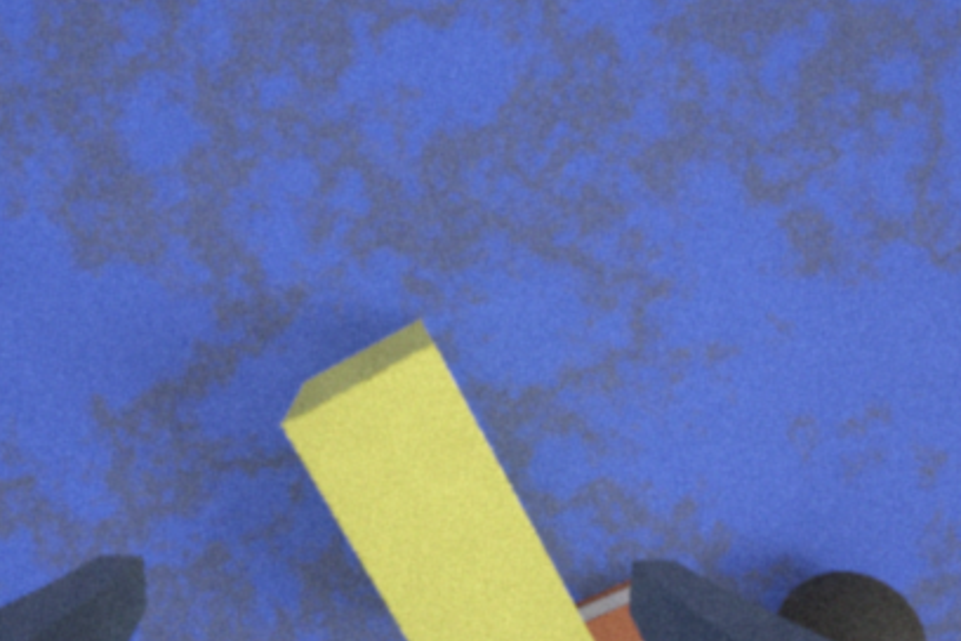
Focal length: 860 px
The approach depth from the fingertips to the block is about 64 mm.
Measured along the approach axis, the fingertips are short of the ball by 94 mm.
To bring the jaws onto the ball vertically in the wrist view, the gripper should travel 51 mm down.
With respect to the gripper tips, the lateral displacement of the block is 11 mm right.
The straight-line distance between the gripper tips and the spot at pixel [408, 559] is 67 mm.
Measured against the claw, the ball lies right.
